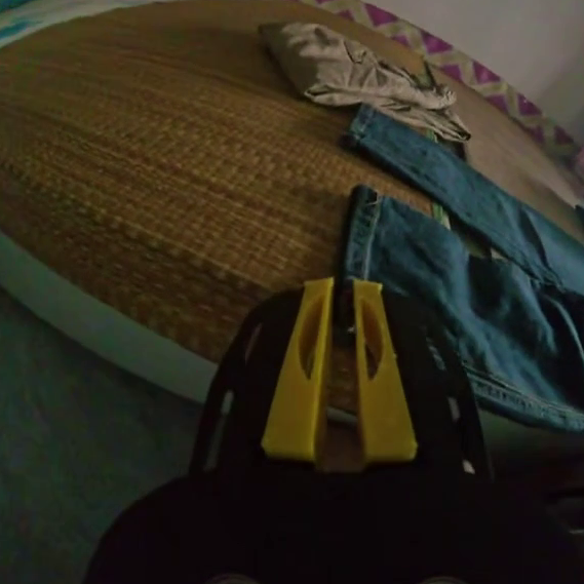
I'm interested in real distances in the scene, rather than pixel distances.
Measured point to point, the spot at pixel (153, 143) and the spot at pixel (483, 382) are 42 cm apart.
Out of the spot at pixel (483, 382) and the spot at pixel (454, 55), closest to the camera is the spot at pixel (483, 382).
Relative to the camera, the spot at pixel (355, 222) sits at a depth of 27 cm.
In camera coordinates, the spot at pixel (124, 163) has a depth of 25 cm.
In camera coordinates, the spot at pixel (417, 192) has a depth of 36 cm.
